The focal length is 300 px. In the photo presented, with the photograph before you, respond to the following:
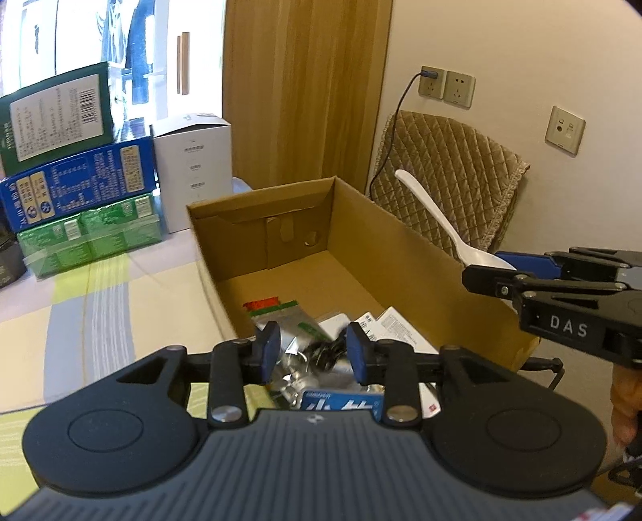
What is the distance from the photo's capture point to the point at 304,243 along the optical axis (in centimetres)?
45.5

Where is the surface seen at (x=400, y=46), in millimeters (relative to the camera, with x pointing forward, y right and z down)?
(699, 251, -618)

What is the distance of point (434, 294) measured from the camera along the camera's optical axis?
308 mm

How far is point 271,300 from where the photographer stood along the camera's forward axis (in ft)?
1.162

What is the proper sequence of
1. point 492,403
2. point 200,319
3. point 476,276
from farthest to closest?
point 200,319, point 476,276, point 492,403

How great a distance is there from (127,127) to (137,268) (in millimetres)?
251

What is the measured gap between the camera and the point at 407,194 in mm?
789

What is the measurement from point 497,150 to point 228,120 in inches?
24.09

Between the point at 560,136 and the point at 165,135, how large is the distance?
30.26 inches

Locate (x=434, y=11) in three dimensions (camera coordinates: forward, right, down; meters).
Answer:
(0.559, 0.323, -0.665)

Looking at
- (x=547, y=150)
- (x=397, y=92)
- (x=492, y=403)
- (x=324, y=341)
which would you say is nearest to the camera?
(x=492, y=403)

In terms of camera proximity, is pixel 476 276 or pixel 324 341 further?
pixel 324 341

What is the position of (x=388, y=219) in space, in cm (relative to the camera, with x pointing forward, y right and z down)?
(34.5, 8.6, -4.3)

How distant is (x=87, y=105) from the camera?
0.287m

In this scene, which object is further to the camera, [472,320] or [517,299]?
[472,320]

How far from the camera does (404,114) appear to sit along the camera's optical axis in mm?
733

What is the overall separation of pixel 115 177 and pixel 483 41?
0.826m

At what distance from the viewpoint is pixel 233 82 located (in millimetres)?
569

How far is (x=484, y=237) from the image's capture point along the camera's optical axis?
24.22 inches

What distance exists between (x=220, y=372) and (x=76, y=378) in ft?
1.087

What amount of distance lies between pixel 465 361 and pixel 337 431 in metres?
0.051

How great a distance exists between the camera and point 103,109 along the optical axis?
1.005 ft

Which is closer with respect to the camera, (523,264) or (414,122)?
(523,264)
